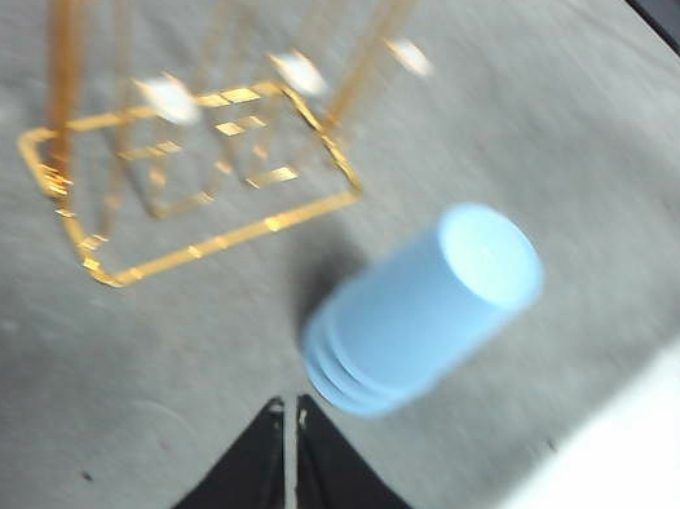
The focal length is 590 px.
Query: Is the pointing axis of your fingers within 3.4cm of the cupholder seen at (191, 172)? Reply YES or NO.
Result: NO
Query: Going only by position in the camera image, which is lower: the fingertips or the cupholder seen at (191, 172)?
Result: the fingertips
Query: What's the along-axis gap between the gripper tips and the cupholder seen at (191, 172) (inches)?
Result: approx. 13.4in
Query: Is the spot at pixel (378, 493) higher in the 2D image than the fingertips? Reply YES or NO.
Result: NO
